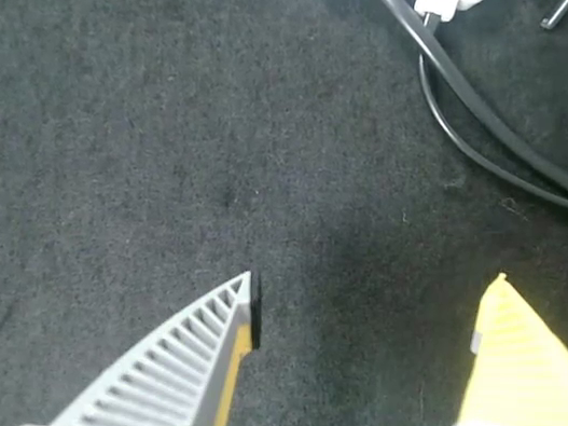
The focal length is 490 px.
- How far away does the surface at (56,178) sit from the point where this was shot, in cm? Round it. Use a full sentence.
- The distance between the lens and the surface at (56,178) is 16 centimetres.
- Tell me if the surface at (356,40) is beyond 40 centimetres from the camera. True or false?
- False.
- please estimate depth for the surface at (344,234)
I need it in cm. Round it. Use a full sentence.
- From where the picture was taken, the surface at (344,234) is about 15 centimetres away.
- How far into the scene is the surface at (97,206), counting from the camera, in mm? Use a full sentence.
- The surface at (97,206) is at a depth of 161 millimetres.
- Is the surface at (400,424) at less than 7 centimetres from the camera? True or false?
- False.
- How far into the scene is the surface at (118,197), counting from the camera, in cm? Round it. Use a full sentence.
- In this image, the depth of the surface at (118,197) is roughly 16 centimetres.
